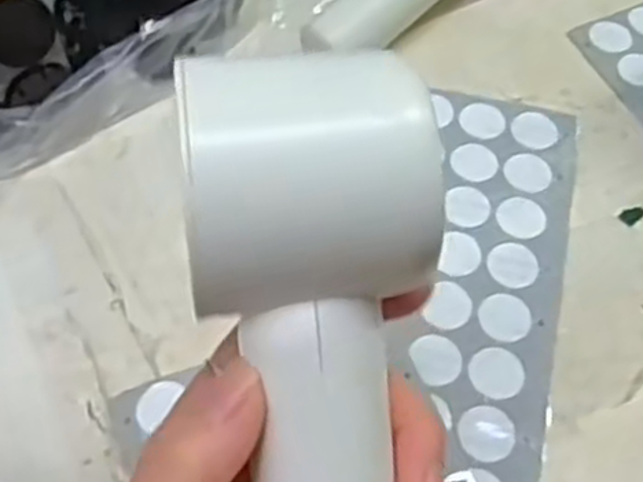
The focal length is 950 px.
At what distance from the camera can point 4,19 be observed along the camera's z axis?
39.9cm

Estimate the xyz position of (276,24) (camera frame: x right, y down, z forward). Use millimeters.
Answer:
(-21, -110, 472)

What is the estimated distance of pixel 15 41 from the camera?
0.40 metres

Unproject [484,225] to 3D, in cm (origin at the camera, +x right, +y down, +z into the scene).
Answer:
(7.2, -0.7, 40.9)

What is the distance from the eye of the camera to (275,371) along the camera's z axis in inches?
8.15

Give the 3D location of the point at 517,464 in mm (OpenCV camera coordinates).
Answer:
(75, 83, 358)

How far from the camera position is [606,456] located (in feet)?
1.18

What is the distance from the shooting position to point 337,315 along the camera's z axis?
0.21 metres

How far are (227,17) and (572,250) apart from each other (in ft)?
0.64

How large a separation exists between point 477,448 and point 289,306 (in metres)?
0.18

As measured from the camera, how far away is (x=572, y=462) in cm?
35.7

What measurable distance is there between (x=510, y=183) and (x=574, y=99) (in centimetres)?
5.9

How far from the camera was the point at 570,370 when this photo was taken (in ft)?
1.24

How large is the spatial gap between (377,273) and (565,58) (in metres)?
0.29

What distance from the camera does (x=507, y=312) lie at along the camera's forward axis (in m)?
0.39

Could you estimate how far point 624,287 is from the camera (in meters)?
0.39
